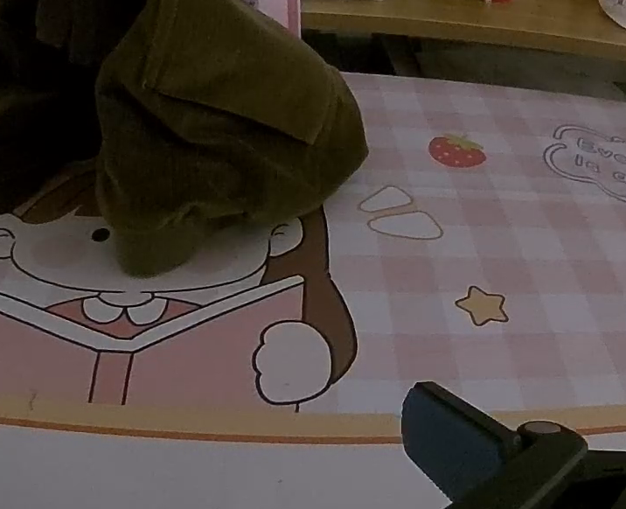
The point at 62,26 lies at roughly 276 mm from the camera.
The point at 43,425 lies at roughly 228 mm from the camera.
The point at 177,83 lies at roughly 266 mm from the camera.
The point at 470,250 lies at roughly 331 mm from the camera.
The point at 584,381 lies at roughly 268 mm from the camera.
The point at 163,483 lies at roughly 217 mm from the camera.
